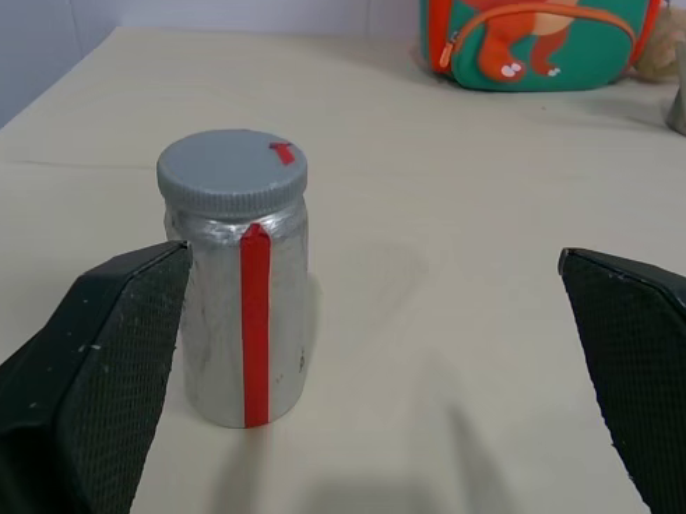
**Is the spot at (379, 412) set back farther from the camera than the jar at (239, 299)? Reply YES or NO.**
YES

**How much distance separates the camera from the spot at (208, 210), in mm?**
172 millimeters

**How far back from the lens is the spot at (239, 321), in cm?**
19.3 centimeters

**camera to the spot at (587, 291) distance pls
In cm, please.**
9.4 centimeters

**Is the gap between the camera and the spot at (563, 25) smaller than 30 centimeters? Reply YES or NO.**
NO

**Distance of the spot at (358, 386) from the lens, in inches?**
9.7 inches

